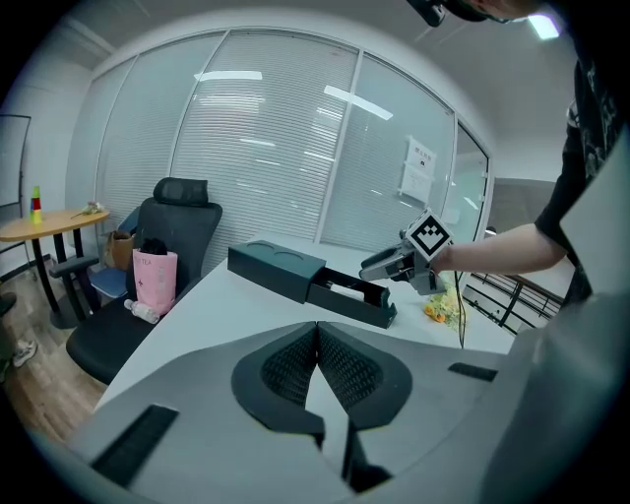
Q: Distance from camera to the box seen at (276,268): does it exceed 20 in? Reply YES or NO.
A: NO.
Q: Distance between the spot at pixel (337,171) and the box seen at (276,268) please
A: My estimate is 33.7 in.
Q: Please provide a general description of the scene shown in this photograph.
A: The photograph shows a room with a white table, on which there is a dark green box with an open drawer. A person on the right extends an arm towards the table, near a gripper device bearing a black-and-white square marker. A black chair holding a pink bag stands to the left, in front of glass partitions with blinds.
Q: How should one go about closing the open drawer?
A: Push the front of the drawer gently and evenly back into its casing, after ensuring that nothing is in the way.
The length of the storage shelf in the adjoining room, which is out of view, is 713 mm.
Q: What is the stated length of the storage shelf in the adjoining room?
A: The stated length of the storage shelf is 713 mm.
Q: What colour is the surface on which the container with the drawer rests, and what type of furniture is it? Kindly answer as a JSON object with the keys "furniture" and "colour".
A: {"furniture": "table", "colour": "white"}
